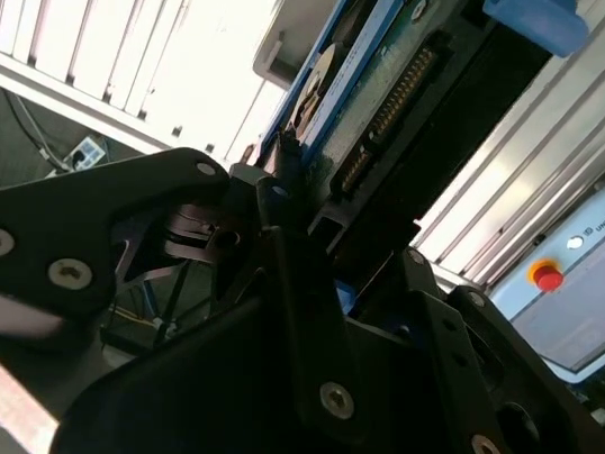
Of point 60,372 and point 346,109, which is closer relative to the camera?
point 60,372

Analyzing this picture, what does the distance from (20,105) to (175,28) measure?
3.819ft

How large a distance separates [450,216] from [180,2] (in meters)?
0.380

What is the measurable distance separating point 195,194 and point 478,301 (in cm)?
8.1

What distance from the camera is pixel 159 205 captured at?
0.309 feet

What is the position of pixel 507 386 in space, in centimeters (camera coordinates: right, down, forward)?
(4.6, 3.6, 10.1)

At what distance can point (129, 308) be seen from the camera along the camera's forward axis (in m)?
1.692

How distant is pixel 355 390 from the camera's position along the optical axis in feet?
0.226

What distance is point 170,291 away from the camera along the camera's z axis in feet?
5.196

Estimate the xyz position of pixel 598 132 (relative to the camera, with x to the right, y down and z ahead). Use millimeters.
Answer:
(324, -104, 485)

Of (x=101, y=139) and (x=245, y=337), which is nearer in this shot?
(x=245, y=337)

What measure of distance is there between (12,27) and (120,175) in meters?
0.458

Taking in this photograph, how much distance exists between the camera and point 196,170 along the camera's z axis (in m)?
0.107

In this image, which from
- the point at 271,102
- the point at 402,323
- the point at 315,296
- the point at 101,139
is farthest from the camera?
the point at 101,139

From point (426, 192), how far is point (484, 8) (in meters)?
0.044

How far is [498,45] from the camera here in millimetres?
95

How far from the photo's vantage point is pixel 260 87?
46.0 cm

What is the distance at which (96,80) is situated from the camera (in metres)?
0.455

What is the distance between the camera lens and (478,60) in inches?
3.83

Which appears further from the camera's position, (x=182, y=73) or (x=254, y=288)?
(x=182, y=73)

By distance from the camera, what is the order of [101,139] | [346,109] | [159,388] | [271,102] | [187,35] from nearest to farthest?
[159,388], [346,109], [187,35], [271,102], [101,139]

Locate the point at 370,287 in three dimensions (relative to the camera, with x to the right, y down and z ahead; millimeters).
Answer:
(19, 17, 127)

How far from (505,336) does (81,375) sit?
9.4 centimetres
